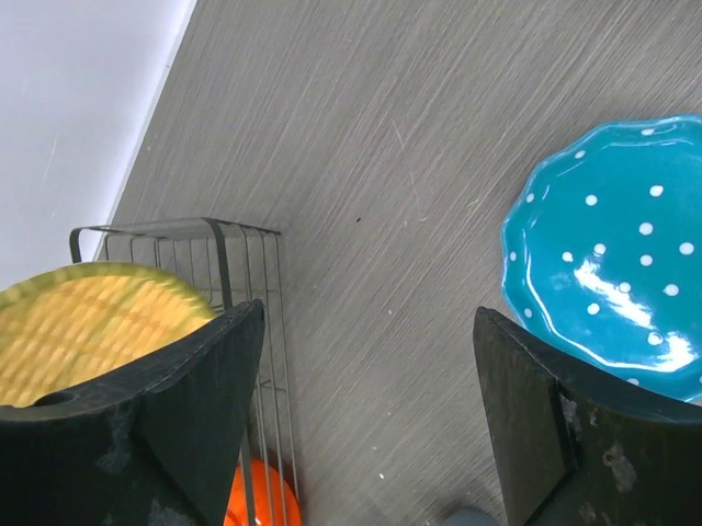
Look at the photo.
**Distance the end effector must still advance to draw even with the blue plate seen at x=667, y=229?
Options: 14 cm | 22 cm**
14 cm

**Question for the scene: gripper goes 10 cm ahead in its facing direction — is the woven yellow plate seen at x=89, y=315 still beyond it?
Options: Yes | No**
No

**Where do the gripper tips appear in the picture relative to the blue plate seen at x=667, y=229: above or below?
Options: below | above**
below

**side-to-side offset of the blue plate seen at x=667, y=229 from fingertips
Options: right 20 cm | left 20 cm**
right 20 cm

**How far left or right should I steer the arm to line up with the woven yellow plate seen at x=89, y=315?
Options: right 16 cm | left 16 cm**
left 16 cm

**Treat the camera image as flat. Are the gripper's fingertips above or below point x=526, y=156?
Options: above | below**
below

